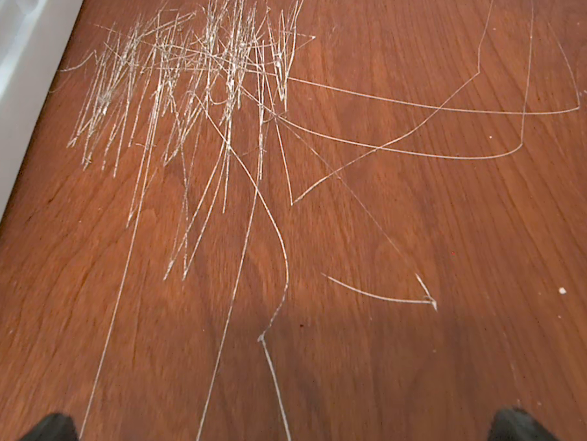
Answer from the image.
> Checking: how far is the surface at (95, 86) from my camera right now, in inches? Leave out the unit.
9.4
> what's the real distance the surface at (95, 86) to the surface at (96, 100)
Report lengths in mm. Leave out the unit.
13
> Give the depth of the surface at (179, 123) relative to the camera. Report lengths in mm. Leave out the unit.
224
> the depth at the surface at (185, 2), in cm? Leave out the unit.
27.8
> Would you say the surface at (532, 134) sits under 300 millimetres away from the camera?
Yes
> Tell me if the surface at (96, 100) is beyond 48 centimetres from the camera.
No
